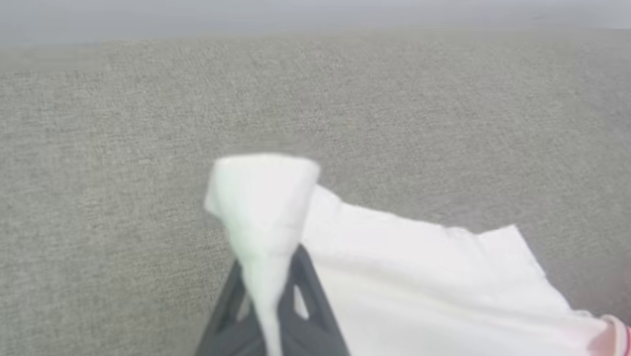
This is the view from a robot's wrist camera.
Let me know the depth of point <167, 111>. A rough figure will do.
27 cm.
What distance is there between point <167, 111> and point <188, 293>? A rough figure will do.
11 cm.
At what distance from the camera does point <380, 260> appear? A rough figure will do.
25 cm.
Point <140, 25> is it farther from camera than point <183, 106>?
Yep.
